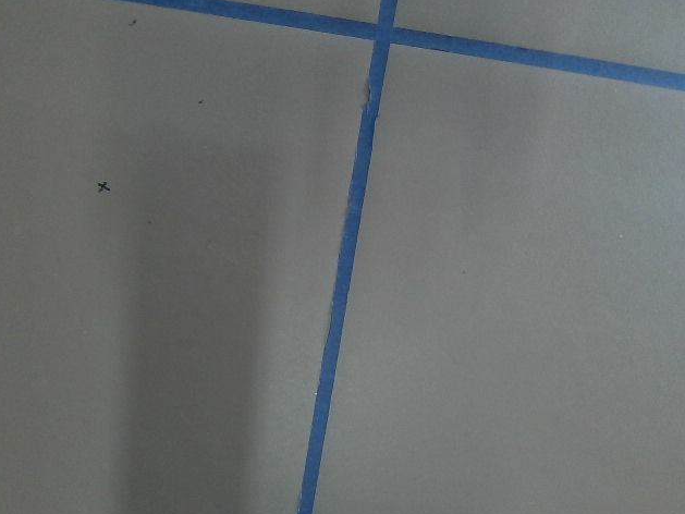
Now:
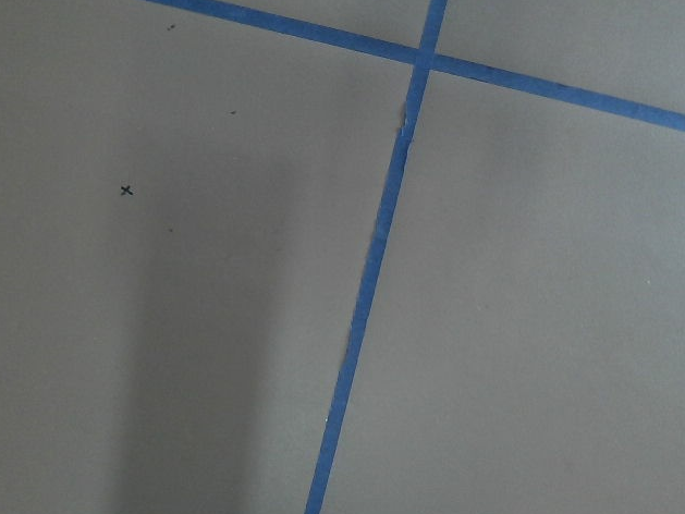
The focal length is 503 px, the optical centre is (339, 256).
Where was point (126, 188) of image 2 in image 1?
[103, 185]
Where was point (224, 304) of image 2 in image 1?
[208, 289]
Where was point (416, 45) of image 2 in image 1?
[374, 20]
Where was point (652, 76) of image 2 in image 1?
[611, 32]
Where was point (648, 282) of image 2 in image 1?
[621, 237]
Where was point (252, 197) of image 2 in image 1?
[226, 183]
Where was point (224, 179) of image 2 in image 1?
[198, 167]
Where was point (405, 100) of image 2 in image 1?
[368, 76]
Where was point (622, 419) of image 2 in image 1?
[604, 373]
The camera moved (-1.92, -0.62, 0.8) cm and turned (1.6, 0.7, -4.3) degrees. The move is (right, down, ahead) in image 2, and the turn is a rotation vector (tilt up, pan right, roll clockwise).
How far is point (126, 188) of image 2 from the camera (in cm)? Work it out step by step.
In image 1: (103, 185)
Lens distortion: small
Corrected for the turn = (103, 185) rotated by (-1.6, -0.7, 4.3) degrees = (102, 181)
Parallax in x = 102 - 126 = -24 px
Pixels from centre = 102 - 339 = -237 px
Depth = (focal length * move right - pixels from centre * move ahead) / parallax = (503 * (-1.92) - (-237) * 0.8) / (-24) = (-965.76 - (-189.6)) / (-24) = -776.16 / (-24) = 32.3 cm
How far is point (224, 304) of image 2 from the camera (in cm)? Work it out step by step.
In image 1: (208, 289)
Lens distortion: small
Corrected for the turn = (208, 289) rotated by (-1.6, -0.7, 4.3) degrees = (199, 293)
Parallax in x = 199 - 224 = -25 px
Pixels from centre = 199 - 339 = -140 px
Depth = (focal length * move right - pixels from centre * move ahead) / parallax = (503 * (-1.92) - (-140) * 0.8) / (-25) = (-965.76 - (-112)) / (-25) = -853.76 / (-25) = 34.2 cm
